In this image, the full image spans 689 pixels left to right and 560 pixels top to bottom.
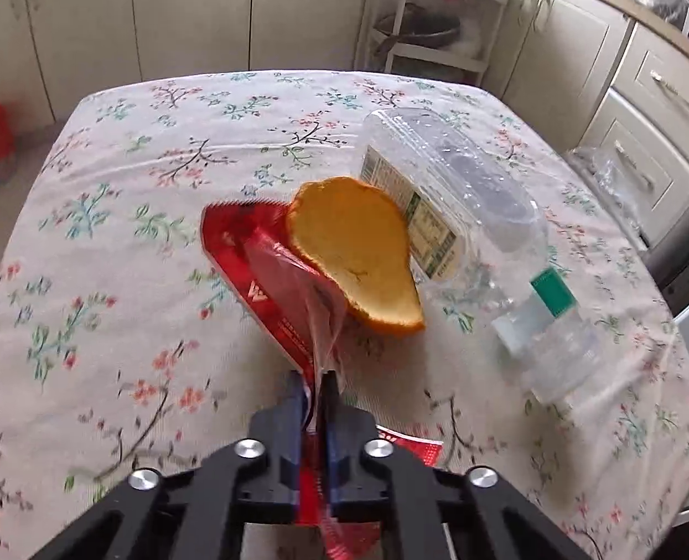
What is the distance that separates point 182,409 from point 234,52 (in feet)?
3.802

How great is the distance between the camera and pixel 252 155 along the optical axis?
8.17 inches

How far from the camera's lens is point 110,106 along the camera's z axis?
0.222 m

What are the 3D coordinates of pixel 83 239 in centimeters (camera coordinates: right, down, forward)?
(-13.8, -2.4, 14.3)

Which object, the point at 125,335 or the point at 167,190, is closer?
the point at 125,335

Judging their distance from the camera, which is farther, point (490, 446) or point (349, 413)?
point (490, 446)

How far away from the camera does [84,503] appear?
77mm

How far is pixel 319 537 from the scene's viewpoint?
9.4 cm

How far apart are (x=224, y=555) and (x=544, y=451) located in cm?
14.6

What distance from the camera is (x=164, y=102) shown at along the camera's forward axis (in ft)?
0.768

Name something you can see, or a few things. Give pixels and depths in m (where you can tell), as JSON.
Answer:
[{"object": "orange peel", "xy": [353, 252], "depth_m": 0.140}, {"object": "crushed clear plastic bottle", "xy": [464, 213]}, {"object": "floral tablecloth", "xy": [115, 268], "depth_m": 0.139}, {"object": "red foil wrapper", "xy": [265, 279], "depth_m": 0.112}]

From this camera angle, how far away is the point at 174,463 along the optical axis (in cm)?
9.8

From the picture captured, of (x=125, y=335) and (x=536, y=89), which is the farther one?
(x=536, y=89)

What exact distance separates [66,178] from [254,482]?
225 mm

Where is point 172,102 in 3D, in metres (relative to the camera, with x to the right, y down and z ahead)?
(-0.142, -0.155, 0.236)

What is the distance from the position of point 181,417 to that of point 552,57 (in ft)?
3.622

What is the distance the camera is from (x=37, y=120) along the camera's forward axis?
0.746 meters

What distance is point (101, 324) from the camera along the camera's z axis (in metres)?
0.121
